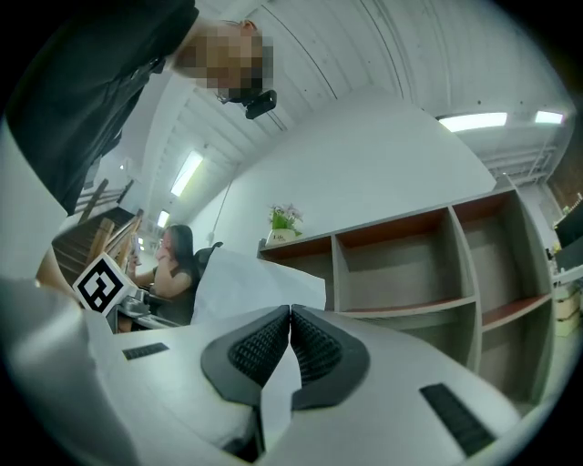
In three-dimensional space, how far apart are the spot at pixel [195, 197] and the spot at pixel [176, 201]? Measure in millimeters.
588 millimeters.
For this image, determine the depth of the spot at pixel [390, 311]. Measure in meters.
0.225 meters.
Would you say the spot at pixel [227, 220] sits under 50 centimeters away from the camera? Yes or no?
No.
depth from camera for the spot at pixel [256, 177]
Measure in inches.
46.9 inches.
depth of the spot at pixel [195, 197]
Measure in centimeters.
241.4 centimeters.
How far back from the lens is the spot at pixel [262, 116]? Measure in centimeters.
127.4 centimeters.
